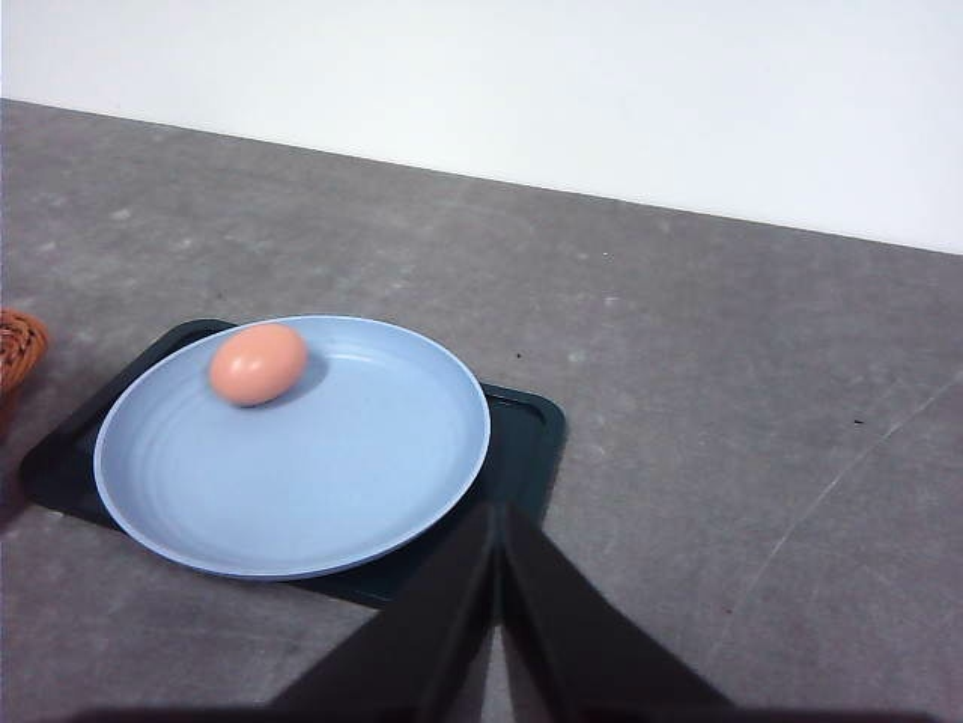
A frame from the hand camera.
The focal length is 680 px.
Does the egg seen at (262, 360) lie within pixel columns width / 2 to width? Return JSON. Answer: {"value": "no"}
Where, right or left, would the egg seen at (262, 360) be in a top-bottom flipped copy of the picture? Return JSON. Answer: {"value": "left"}
